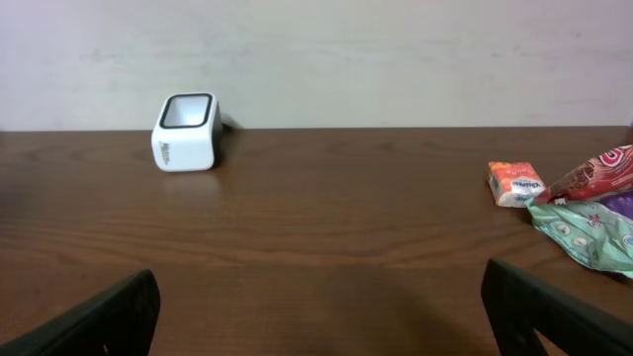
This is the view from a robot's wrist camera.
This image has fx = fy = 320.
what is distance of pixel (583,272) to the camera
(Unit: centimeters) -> around 30.4 cm
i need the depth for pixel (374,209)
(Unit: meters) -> around 0.399 m
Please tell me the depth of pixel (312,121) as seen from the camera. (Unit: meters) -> around 0.612 m
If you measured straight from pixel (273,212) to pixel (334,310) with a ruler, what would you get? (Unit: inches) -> around 6.2 in
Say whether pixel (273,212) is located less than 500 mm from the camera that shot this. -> yes
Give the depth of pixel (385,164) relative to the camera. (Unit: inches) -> around 19.4 in
